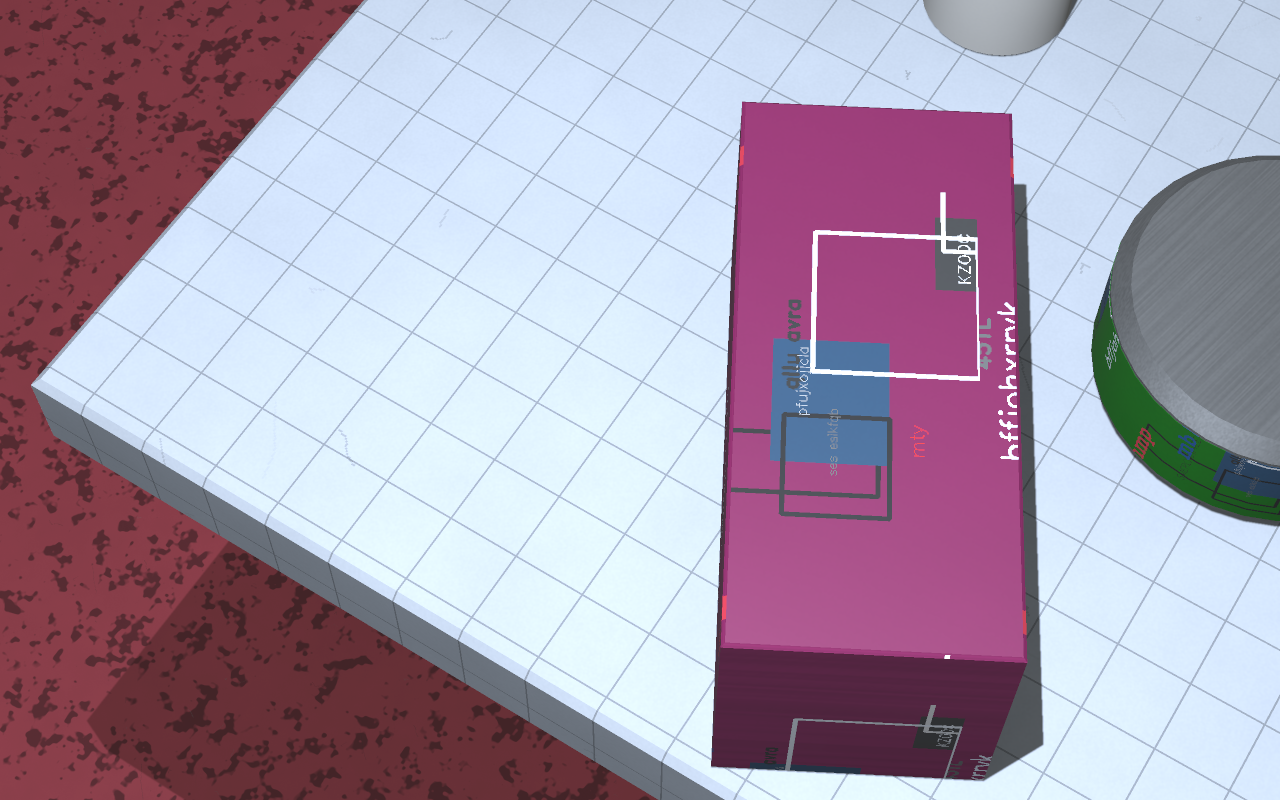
| farther from lens, the surface at [1272, 510] or the surface at [137, 757] | the surface at [137, 757] |
| distance from camera to the surface at [750, 398] | 49.5 centimeters |
| front-most of the surface at [19, 567], the box at pixel [871, 445] | the box at pixel [871, 445] |
| the surface at [743, 335] distance to camera | 50.3 centimeters |
| the surface at [19, 567] → the surface at [137, 757] length | 15.9 centimeters |
| range to the surface at [1031, 572] | 55.2 centimeters |
